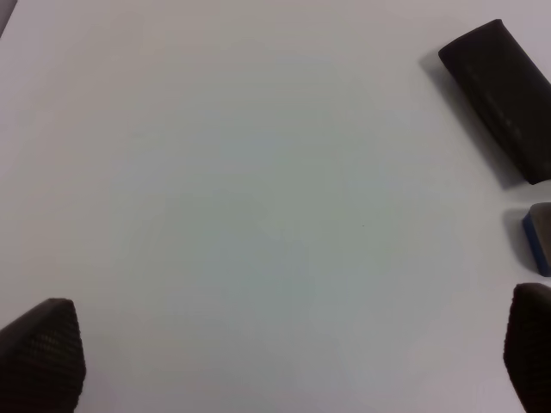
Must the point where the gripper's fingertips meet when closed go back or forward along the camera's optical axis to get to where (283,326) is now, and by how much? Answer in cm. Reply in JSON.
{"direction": "forward", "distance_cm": 25.4}

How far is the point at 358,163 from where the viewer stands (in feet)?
1.491

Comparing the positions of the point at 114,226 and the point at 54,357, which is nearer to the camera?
the point at 54,357

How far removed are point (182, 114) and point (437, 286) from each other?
26.3 cm

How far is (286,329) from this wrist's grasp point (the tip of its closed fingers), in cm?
26.0

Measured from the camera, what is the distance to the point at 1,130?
1.486 ft

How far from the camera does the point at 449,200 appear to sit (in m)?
0.439

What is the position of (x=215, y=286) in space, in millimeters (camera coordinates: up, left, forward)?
(-59, 46, 387)

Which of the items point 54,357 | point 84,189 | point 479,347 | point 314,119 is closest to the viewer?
point 54,357

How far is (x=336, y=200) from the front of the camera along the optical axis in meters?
0.433

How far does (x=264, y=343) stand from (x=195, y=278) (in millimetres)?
71

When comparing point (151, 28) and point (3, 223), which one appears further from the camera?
point (151, 28)

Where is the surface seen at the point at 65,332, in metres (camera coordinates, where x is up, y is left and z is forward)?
(-0.026, 0.045, 0.112)

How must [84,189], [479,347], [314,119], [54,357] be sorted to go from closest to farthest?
1. [54,357]
2. [479,347]
3. [84,189]
4. [314,119]

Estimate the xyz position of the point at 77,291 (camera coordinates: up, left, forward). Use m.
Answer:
(-0.060, 0.144, 0.380)

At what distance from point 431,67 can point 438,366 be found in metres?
0.296

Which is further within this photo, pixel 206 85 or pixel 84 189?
pixel 206 85

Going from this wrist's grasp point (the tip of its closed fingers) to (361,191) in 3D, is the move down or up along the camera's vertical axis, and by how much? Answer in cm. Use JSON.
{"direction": "up", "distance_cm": 4.2}

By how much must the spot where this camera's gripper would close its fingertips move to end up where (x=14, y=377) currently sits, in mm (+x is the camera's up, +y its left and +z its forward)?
(-2, 50, -27)

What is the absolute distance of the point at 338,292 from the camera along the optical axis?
0.390m

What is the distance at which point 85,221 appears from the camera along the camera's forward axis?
41.0cm

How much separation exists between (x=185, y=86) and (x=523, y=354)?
1.407ft

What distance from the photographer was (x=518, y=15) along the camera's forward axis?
56.6 cm

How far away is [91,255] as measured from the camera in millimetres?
395

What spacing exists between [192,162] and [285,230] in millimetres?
101

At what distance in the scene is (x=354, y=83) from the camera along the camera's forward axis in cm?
50.5

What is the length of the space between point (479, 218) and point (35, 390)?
393 mm
